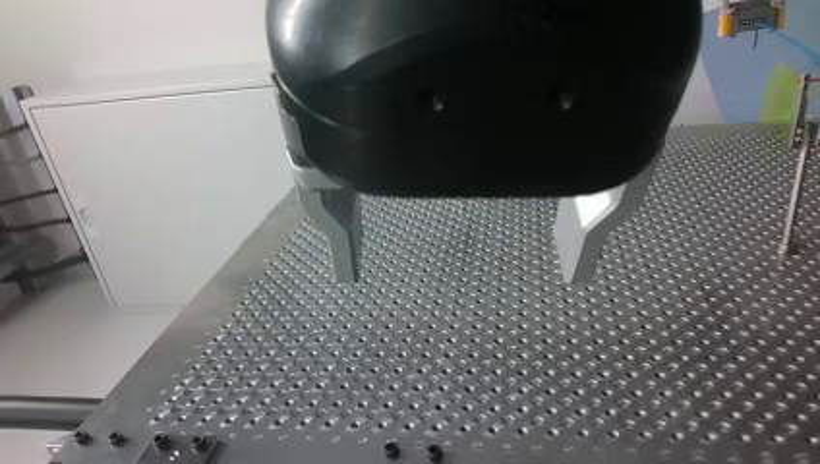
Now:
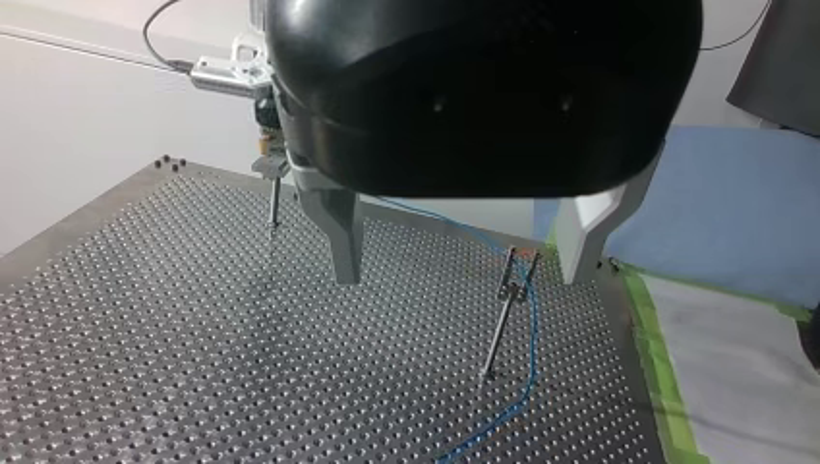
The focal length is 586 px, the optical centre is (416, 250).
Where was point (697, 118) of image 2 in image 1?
out of view
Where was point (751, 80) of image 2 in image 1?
out of view
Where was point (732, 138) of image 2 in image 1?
out of view
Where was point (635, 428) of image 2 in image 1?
out of view
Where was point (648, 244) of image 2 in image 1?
out of view
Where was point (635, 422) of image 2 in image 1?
out of view
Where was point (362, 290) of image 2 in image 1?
hidden
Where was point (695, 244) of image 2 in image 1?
out of view
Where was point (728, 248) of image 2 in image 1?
out of view
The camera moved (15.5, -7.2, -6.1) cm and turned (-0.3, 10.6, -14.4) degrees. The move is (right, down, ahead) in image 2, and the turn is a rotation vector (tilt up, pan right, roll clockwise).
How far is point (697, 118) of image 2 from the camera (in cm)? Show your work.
In image 1: out of view, so can't triangulate
Estimated depth ≈ 151.9 cm
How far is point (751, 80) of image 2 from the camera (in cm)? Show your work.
In image 1: out of view, so can't triangulate
Estimated depth ≈ 141.8 cm
